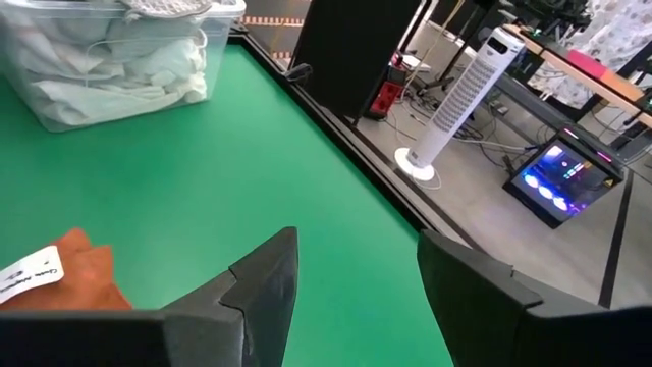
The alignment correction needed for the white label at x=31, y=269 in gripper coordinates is 22.4 centimetres left and 8.2 centimetres down.
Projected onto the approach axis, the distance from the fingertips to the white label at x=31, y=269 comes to 9.9 centimetres.
